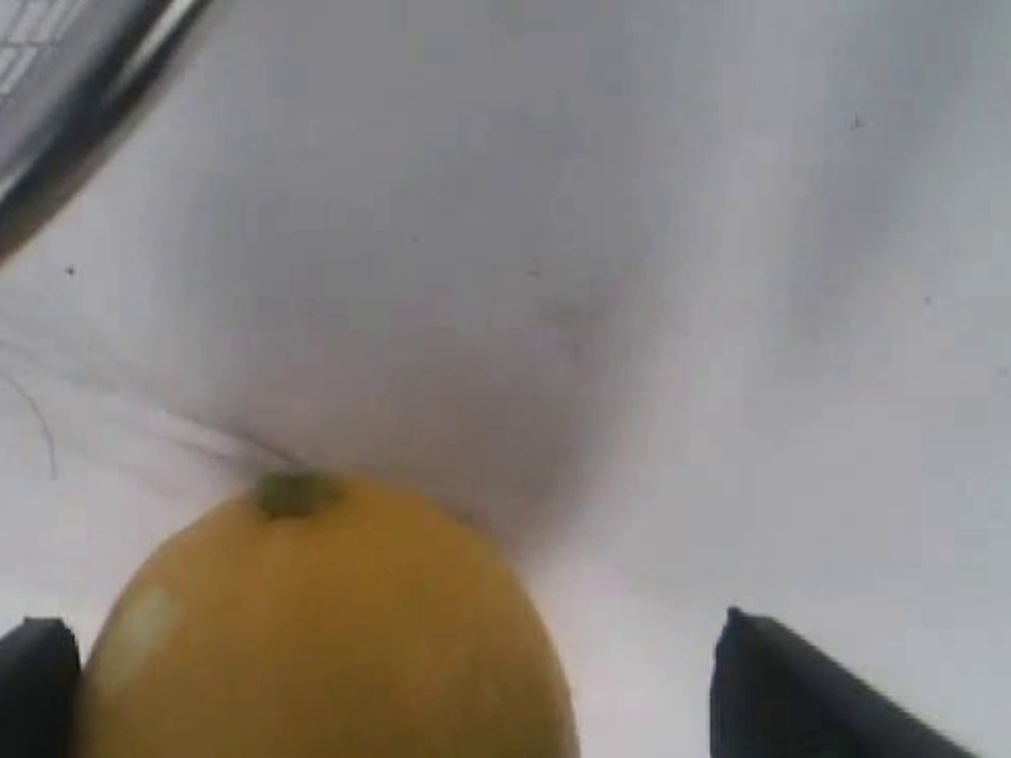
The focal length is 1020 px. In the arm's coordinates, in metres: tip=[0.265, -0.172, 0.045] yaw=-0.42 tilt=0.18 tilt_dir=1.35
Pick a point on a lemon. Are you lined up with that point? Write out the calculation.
Lemon: pixel (331, 736)
Spot straight below the gripper: (401, 689)
Error right in the picture ≈ -0.006 m
Error up in the picture ≈ 0.007 m, after correcting for the viewing angle (in raw pixels, the point is below the landing spot)
Picture right, in the arm's axes = (cos(yaw), sin(yaw)) = (cos(-0.42), sin(-0.42)) = (0.913, -0.408)
Picture up, in the arm's axes = (-sin(yaw), cos(yaw)) = (0.408, 0.913)
Move = error right · picture right + error up · picture up = -0.006 · (0.913, -0.408) + 0.007 · (0.408, 0.913) = (-0.003, 0.009) m
Target = tip + move = (0.265, -0.172) + (-0.003, 0.009) = (0.262, -0.163) m
Distance to move = √((-0.003)² + 0.009²) = 0.009 m
Lined up (within 0.02 m)? 0.009 < 0.02, so yes
